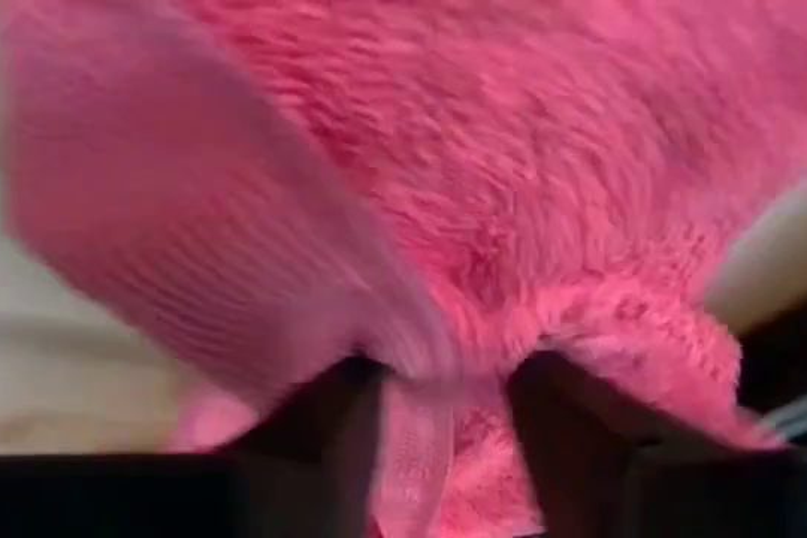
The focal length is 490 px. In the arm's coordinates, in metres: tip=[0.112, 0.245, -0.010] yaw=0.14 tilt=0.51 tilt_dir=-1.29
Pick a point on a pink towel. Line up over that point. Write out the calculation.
Pink towel: at (429, 426)
Going straight down, the gripper lands at: (445, 353)
Error right in the image ~ -0.003 m
Error up in the image ~ -0.017 m
Image right, in the arm's axes = (cos(yaw), sin(yaw)) = (cos(0.14), sin(0.14)) = (0.990, 0.140)
Image up, in the arm's axes = (-sin(yaw), cos(yaw)) = (-0.140, 0.990)
Move = error right * image right + error up * image up = -0.003 * (0.990, 0.140) + (-0.017) * (-0.140, 0.990) = (-0.001, -0.017) m
Target = tip + move = (0.112, 0.245) + (-0.001, -0.017) = (0.111, 0.228) m
Length of the move = sqrt((-0.001)**2 + (-0.017)**2) = 0.017 m
Lined up to begin with (within 0.02 m)? 0.017 < 0.02, so yes
